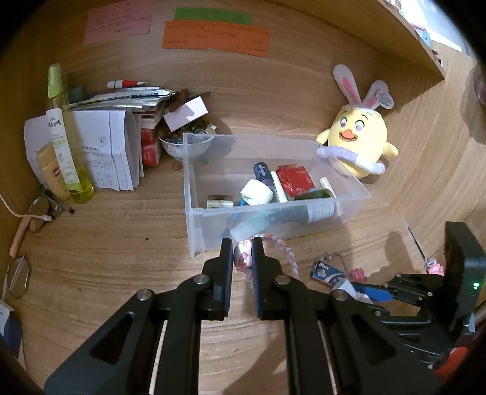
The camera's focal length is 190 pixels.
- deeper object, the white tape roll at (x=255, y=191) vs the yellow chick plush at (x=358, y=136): yellow chick plush
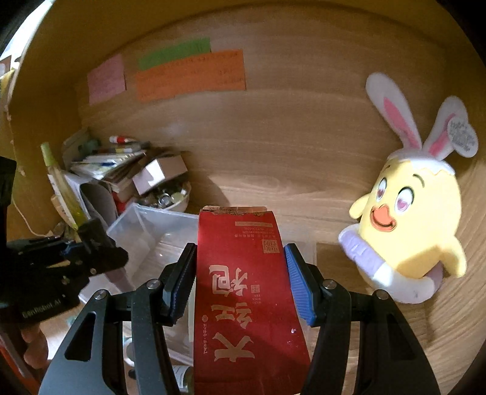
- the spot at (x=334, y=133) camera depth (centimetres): 22.9
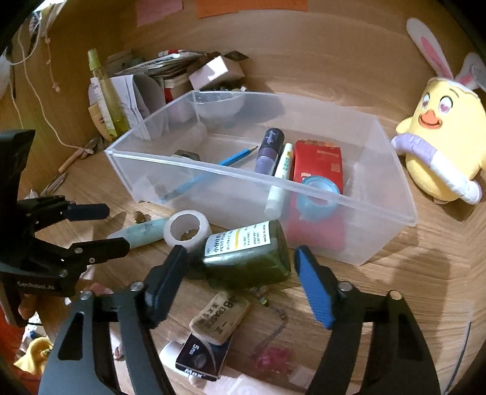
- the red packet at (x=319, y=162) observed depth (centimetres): 18.6
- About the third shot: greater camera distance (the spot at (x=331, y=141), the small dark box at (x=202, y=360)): spot at (x=331, y=141)
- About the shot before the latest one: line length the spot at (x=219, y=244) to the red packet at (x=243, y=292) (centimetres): 3.4
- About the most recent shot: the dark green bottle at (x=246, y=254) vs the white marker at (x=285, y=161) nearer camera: dark green bottle
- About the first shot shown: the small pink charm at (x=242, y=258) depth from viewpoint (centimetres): 11.7
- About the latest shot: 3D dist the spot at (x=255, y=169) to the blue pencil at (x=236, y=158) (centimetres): 4.1
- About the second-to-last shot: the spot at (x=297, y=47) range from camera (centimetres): 17.4
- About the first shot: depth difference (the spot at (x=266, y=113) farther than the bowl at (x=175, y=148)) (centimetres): 10.0
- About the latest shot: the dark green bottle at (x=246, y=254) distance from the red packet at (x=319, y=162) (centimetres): 13.6
